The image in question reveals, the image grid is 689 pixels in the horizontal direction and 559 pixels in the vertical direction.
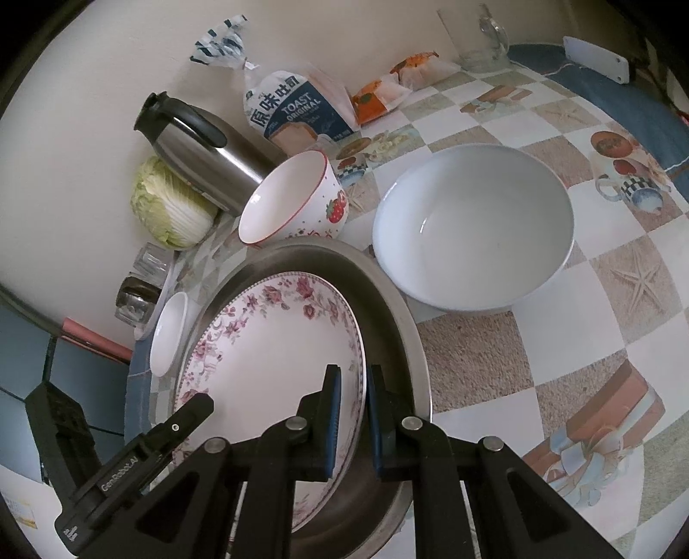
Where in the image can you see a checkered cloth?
[624, 280]

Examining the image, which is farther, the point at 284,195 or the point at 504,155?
the point at 284,195

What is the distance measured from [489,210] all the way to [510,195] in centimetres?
1.8

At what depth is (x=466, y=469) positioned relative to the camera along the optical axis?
0.062m

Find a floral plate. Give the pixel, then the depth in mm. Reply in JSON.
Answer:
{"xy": [267, 344], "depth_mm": 197}

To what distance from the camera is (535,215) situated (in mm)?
116

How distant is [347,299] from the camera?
14.9cm

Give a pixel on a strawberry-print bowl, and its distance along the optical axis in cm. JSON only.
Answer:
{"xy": [293, 198], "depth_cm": 26.5}

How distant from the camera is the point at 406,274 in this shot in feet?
0.458

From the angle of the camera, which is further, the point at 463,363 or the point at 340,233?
the point at 340,233

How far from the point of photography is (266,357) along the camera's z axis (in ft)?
0.635

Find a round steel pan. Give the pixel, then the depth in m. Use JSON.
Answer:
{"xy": [387, 301], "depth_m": 0.124}

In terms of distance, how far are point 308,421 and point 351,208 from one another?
0.734 feet

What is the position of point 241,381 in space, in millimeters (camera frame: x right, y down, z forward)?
(-87, 63, 195)

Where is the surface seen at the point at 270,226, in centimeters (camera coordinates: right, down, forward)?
(-8.3, -8.1, 26.4)

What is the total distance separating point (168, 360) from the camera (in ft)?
0.963

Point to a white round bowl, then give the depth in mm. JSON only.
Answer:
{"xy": [473, 224], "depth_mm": 148}

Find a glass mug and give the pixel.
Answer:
(482, 38)

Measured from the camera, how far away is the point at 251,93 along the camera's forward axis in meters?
0.259

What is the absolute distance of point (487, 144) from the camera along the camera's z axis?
0.129 meters

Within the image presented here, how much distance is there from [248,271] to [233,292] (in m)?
0.026

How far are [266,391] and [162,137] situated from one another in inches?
16.25

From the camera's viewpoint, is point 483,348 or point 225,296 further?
point 225,296
